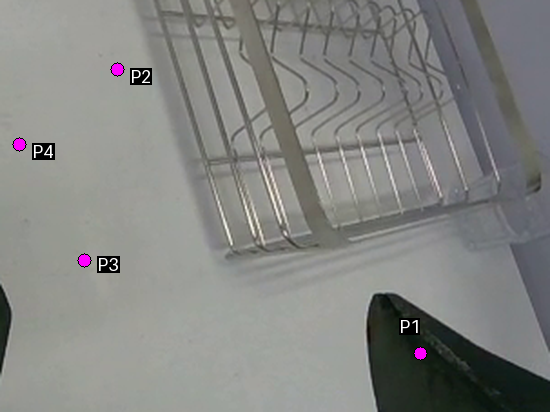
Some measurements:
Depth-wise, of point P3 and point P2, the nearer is point P3.
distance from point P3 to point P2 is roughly 13.8 cm
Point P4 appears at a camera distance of 39.9 cm.
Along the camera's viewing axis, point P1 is 11.6 cm out.
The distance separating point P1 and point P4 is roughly 33.6 cm.
